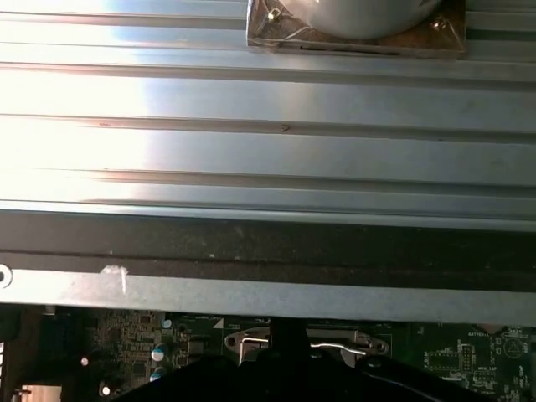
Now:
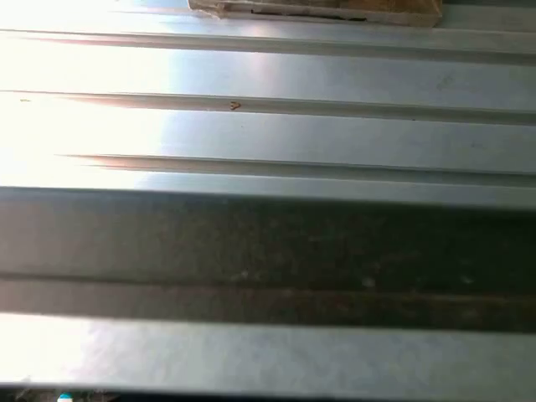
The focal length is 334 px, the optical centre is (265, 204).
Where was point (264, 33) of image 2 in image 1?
[311, 66]
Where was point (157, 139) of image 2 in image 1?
[218, 158]
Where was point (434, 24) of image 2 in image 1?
[457, 58]
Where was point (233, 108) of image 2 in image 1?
[283, 130]
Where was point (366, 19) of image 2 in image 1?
[400, 54]
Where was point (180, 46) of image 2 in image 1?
[238, 77]
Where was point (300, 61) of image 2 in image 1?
[341, 90]
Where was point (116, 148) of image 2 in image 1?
[184, 166]
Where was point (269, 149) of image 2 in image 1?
[315, 166]
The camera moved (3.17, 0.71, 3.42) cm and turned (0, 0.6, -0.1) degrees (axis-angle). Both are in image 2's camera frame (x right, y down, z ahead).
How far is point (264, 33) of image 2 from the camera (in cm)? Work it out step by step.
Same point in image 1: (311, 66)
Lens distortion: small
With the camera's turn undone = (311, 66) rotated by (0, -0.6, 0.1) degrees = (308, 66)
Shift in x = 308 - 264 = 44 px
Pixels from centre = 308 - 265 = 43 px
Depth = (focal length × move right - pixels from centre × move ahead) / shift = (334 × 3.17 - 43 × 3.42) / 44 = (1058.78 - 147.06) / 44 = 911.72 / 44 = 20.7 cm
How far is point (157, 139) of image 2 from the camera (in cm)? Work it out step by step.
Same point in image 1: (218, 158)
Lens distortion: small
With the camera's turn undone = (218, 158) rotated by (0, -0.6, 0.1) degrees = (215, 158)
Shift in x = 215 - 157 = 58 px
Pixels from centre = 215 - 265 = -50 px
Depth = (focal length × move right - pixels from centre × move ahead) / shift = (334 × 3.17 - (-50) × 3.42) / 58 = (1058.78 - (-171)) / 58 = 1229.78 / 58 = 21.2 cm
